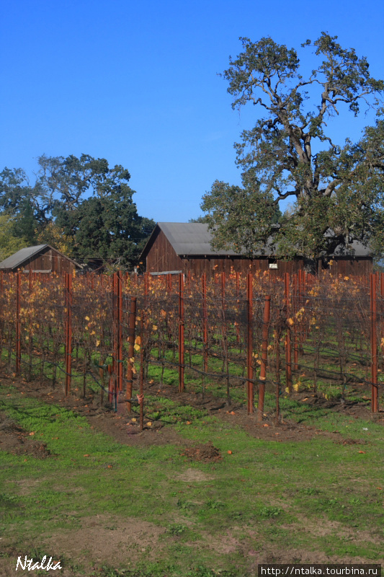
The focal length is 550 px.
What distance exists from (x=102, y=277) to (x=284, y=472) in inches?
497

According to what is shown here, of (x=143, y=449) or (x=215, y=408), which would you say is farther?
(x=215, y=408)

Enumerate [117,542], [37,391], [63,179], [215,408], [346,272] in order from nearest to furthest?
[117,542], [215,408], [37,391], [346,272], [63,179]

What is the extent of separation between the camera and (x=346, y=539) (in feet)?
14.4

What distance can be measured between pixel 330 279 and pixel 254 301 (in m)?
9.15

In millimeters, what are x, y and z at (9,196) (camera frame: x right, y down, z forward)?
(-25094, -12597, 75625)

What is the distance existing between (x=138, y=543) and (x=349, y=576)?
1601 millimetres

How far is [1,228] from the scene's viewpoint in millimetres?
54562

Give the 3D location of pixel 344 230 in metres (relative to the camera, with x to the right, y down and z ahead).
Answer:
(7.30, -2.77, 26.36)

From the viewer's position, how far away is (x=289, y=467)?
6270 mm

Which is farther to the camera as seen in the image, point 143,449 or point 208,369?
point 208,369

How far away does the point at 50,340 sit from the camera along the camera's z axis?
14.1m

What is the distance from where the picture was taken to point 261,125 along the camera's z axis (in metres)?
29.9

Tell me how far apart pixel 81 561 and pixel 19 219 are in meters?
62.0

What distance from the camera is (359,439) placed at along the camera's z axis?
288 inches

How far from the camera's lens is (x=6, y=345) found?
1392 cm

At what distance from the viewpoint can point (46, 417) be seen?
868cm

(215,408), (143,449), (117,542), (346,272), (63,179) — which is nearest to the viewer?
(117,542)

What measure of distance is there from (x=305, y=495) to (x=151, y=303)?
16.4 feet

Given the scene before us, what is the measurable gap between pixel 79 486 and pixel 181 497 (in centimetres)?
111

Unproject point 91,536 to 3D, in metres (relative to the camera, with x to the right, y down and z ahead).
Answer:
(-0.82, 2.01, 4.46)

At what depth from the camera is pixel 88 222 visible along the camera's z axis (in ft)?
171
